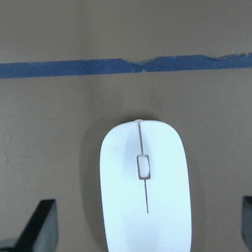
1. How far is the mouse at <144, 194> from the end of the gripper fingers?
Roughly 3.5 cm
